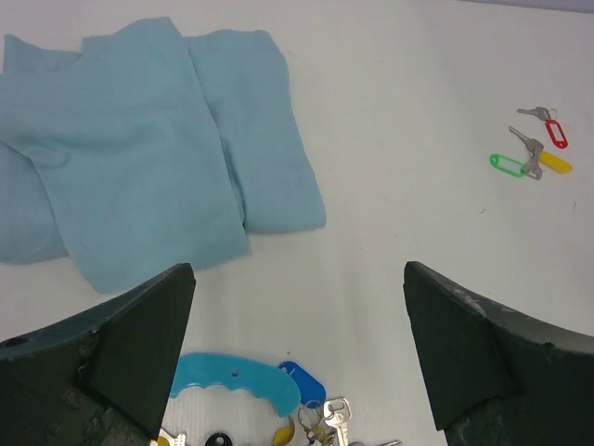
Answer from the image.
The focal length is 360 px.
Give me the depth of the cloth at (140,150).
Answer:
Close to 315 millimetres.
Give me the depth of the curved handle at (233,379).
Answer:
Close to 302 millimetres.
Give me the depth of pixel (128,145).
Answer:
Close to 316 millimetres.
